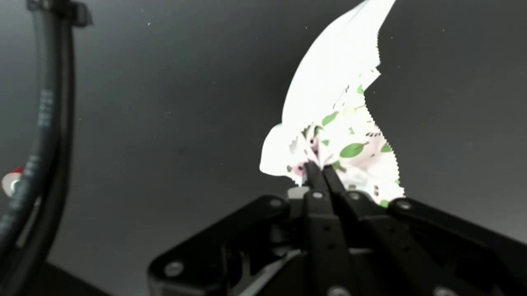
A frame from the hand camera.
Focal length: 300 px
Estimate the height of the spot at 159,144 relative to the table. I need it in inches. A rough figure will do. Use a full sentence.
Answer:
Measured up from the table, the spot at 159,144 is at 0 in.
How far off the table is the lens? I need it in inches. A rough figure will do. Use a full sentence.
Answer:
The lens's height over the table is 13 in.
